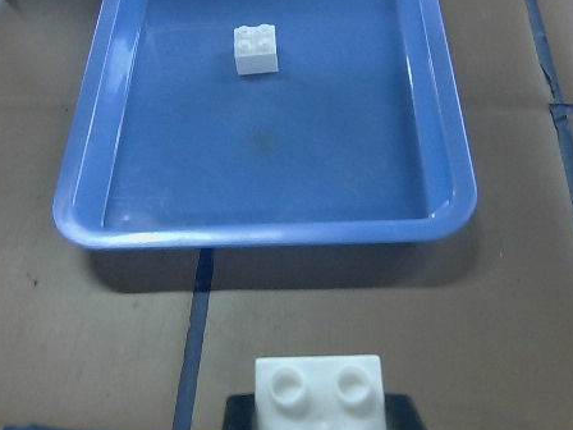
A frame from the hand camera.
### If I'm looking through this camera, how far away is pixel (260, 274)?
~37 cm.

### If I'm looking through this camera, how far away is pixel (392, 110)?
~44 cm.

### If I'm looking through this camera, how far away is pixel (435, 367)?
~33 cm.

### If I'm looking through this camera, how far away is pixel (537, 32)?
~47 cm.

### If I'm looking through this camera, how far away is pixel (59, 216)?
~37 cm.

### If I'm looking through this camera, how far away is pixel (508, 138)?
~42 cm.

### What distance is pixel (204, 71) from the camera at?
~47 cm.

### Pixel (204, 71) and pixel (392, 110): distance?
~15 cm.

